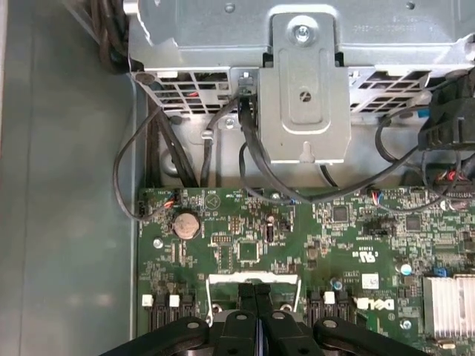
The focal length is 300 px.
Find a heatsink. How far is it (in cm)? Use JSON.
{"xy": [449, 304], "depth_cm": 21.9}
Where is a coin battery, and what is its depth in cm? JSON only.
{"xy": [186, 223], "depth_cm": 23.1}
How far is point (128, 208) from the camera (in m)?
0.223
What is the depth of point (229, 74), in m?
0.171
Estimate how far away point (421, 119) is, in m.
0.253
